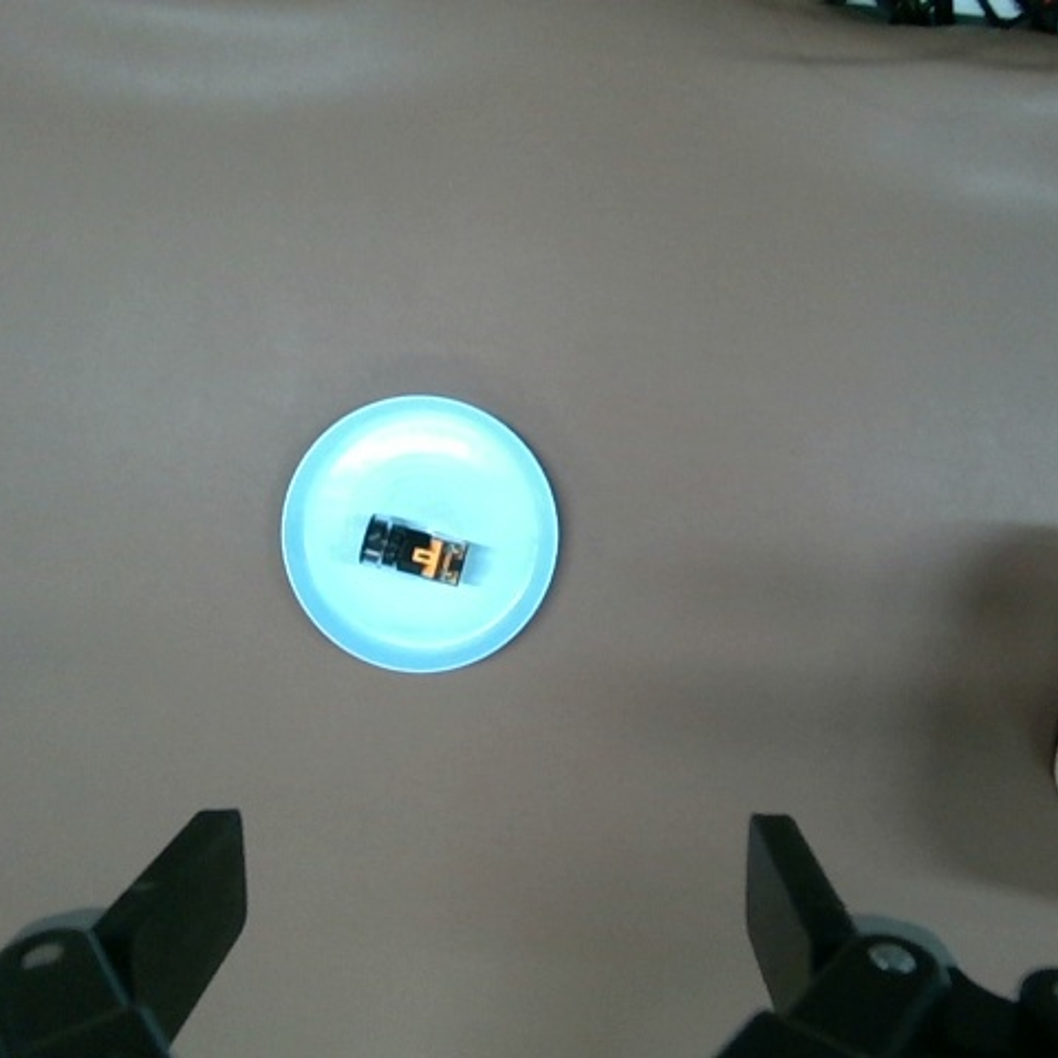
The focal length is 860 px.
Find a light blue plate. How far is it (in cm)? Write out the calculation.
Position in the image: (433, 463)
Endpoints: (283, 534), (558, 534)
Size in pixels = 558 - 283 = 275 px
True size ≈ 18.7 cm
Depth = focal length × true size / size in pixels = 860 × 18.7 / 275 = 58.5 cm
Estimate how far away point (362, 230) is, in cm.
57.9
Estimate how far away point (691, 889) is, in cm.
60.3
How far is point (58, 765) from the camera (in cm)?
60.3
